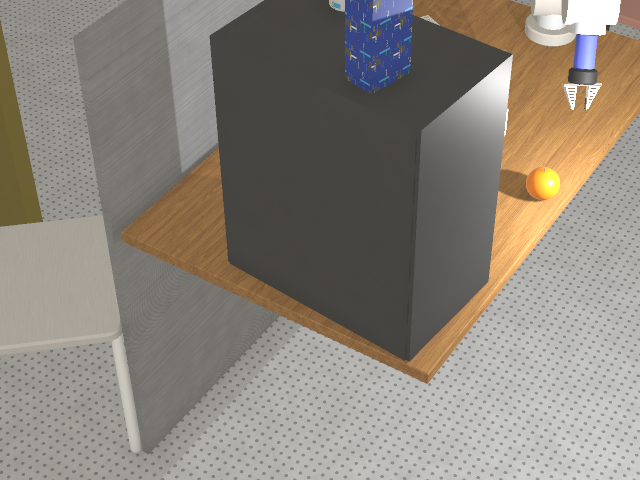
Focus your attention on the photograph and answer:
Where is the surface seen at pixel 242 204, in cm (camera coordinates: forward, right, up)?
(250.6, -15.5, 7.1)

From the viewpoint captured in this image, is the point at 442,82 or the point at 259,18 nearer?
the point at 442,82

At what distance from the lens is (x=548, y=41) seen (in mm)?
3242

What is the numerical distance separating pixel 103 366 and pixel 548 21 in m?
1.521

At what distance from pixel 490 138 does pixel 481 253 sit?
0.294 metres

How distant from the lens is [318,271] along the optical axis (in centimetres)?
246.4

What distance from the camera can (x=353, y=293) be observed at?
7.970 feet

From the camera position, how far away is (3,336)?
2.935 meters

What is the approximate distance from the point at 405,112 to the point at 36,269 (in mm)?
1341

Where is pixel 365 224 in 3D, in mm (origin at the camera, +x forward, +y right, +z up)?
(2289, 83, 28)

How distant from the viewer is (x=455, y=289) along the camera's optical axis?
2.476 meters

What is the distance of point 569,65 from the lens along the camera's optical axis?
3190 millimetres

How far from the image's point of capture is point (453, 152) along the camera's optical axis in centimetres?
220.1

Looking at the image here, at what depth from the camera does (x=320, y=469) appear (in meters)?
3.208

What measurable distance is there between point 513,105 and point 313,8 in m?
0.869

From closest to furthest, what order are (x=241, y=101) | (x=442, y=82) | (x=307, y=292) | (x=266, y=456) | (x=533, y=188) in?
(x=442, y=82) < (x=241, y=101) < (x=307, y=292) < (x=533, y=188) < (x=266, y=456)

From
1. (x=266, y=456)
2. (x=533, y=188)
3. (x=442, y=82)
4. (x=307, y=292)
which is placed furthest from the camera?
(x=266, y=456)

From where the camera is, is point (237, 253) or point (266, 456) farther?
point (266, 456)

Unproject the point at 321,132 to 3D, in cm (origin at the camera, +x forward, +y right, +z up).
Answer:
(222.6, 0.3, 19.1)

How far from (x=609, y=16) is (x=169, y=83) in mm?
964

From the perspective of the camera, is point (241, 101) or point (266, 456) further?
point (266, 456)

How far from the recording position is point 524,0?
4.884 meters

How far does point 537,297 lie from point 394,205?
155.7 centimetres
